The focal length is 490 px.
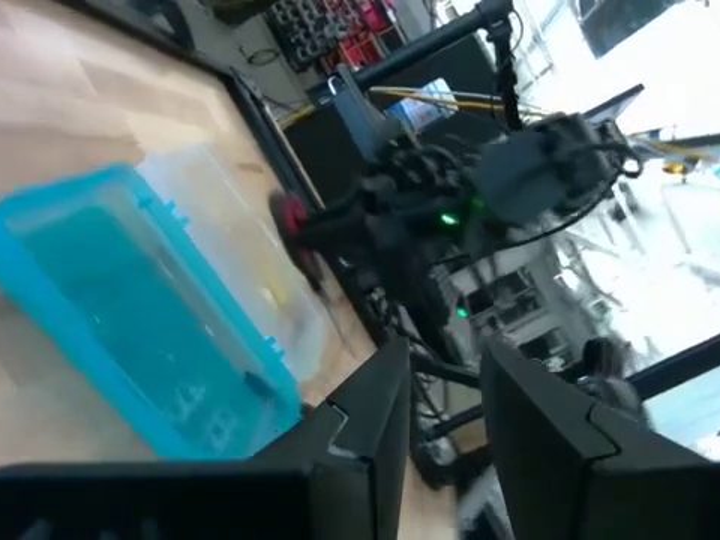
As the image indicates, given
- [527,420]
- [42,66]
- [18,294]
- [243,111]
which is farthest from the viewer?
[243,111]

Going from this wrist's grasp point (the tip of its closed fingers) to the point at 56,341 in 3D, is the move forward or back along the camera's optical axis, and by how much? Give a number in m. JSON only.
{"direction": "forward", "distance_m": 0.108}

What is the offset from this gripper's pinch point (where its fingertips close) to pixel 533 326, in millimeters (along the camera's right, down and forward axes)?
(1201, 376, 3215)

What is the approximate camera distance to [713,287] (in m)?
3.088

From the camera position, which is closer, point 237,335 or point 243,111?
point 237,335

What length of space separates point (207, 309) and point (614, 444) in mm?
282

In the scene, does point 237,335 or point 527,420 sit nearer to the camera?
point 527,420

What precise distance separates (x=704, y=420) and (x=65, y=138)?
3.722 meters

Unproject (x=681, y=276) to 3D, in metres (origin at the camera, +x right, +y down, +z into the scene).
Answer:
(2.264, 0.047, 3.217)

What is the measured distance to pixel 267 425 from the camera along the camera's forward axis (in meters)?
0.306

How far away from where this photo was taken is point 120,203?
0.930 feet

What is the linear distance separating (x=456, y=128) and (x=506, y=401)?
131.9 centimetres

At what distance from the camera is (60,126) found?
27.7 cm

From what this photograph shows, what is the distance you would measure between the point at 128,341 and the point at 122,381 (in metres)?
0.027

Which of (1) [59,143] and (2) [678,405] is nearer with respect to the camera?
(1) [59,143]

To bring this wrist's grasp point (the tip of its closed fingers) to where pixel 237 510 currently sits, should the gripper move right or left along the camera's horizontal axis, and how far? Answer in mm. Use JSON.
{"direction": "left", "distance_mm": 29}

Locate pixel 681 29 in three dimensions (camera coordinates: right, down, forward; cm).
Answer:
(196.3, -147.3, 279.4)

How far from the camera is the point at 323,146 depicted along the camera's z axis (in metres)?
1.074

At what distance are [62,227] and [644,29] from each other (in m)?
3.783

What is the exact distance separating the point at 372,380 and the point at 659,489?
4.7cm

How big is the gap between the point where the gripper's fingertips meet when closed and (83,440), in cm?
17.2

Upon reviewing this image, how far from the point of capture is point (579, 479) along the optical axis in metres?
0.058

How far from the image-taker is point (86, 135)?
0.961ft

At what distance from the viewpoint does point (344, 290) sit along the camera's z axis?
673 mm

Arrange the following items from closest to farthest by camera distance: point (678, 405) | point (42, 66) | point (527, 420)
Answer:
point (527, 420)
point (42, 66)
point (678, 405)

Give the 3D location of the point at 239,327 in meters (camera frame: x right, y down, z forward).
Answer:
(-0.079, 0.038, 0.329)

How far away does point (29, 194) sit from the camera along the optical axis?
0.222 m
